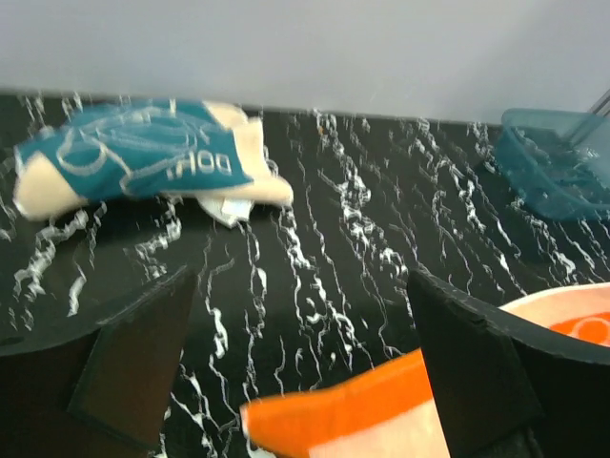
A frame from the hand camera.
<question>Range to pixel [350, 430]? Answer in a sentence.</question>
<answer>The distance between the lens and pixel [350, 430] is 331 mm.</answer>
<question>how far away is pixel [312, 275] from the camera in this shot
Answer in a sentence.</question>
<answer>The distance from the camera to pixel [312, 275] is 464 mm.</answer>
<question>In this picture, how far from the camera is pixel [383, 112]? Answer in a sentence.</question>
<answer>Relative to the camera, pixel [383, 112] sits at a depth of 722 mm.</answer>
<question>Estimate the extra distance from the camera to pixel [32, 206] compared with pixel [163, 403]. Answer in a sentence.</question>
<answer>With pixel [163, 403] set to zero depth, pixel [32, 206] sits at 260 mm.</answer>
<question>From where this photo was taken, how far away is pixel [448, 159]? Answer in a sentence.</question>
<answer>Looking through the camera, pixel [448, 159] is about 688 mm away.</answer>
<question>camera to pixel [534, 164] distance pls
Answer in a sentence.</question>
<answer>Seen from the camera, pixel [534, 164] lies at a depth of 624 mm.</answer>
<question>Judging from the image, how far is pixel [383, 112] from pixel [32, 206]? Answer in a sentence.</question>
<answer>In the real scene, pixel [383, 112] and pixel [32, 206] are separated by 590 mm, point to point.</answer>
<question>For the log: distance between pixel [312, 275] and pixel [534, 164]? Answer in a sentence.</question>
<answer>In the real scene, pixel [312, 275] and pixel [534, 164] are separated by 444 mm, point to point.</answer>
